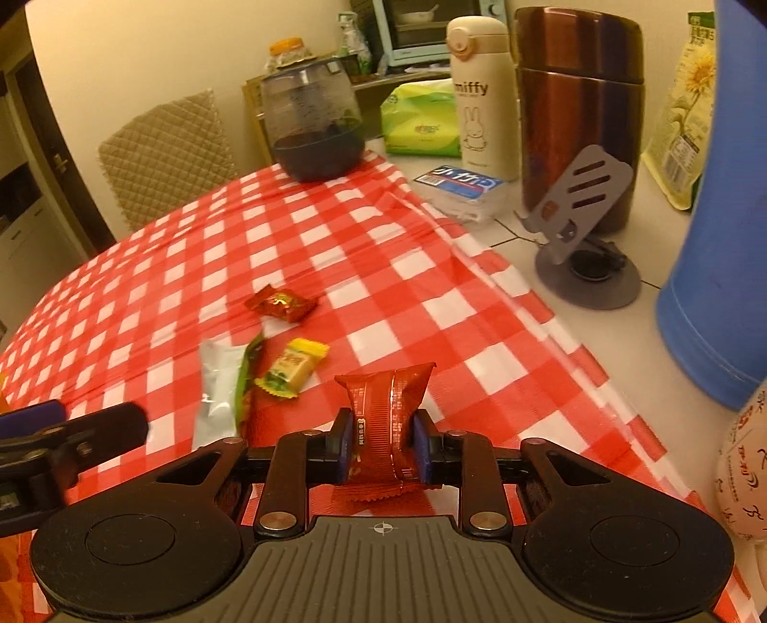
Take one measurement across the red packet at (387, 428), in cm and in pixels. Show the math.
Actual size ≈ 4.9 cm
Endpoints: (385, 371), (391, 496)
Apparent size = √((391 − 385)² + (496 − 371)²) = 125 px
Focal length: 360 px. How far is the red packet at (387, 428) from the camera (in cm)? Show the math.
Depth = focal length × actual size ÷ apparent size = 360 × 4.9 ÷ 125 = 14.1 cm
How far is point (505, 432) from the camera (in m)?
0.172
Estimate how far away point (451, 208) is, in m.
0.305
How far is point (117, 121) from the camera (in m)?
0.860
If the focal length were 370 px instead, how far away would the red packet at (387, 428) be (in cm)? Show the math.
Depth = focal length × actual size ÷ apparent size = 370 × 4.9 ÷ 125 = 14.5 cm
